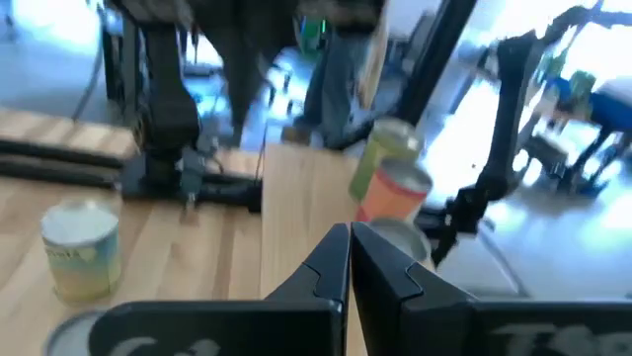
the yellow-green can located at 80,222 side-to-side offset from the fingertips - Left 10 inches.
the green-labelled can located at 393,141 sideways distance from gripper - Right 3 inches.
the red-labelled can located at 400,186 sideways correction - Right 3 inches.
approach-axis distance from fingertips to the red-labelled can located at 400,186 - 8 inches.
